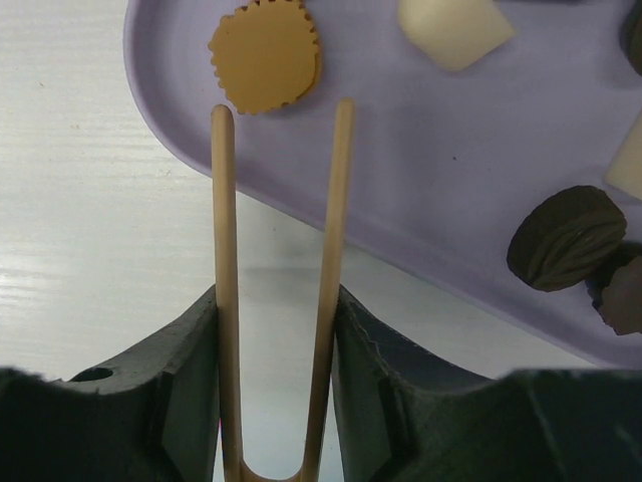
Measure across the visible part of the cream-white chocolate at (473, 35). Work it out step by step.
Real size: about 2.4 cm
Opposite edges: (406, 35), (513, 35)
Apparent size = 513 - 406 = 107 px
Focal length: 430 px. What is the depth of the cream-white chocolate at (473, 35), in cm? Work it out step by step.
Depth = focal length * real size / apparent size = 430 * 2.4 / 107 = 9.6 cm
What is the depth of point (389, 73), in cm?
12.7
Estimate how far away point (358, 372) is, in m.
0.081
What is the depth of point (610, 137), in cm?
12.8
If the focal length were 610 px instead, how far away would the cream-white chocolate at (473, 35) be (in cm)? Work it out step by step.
Depth = focal length * real size / apparent size = 610 * 2.4 / 107 = 13.7 cm
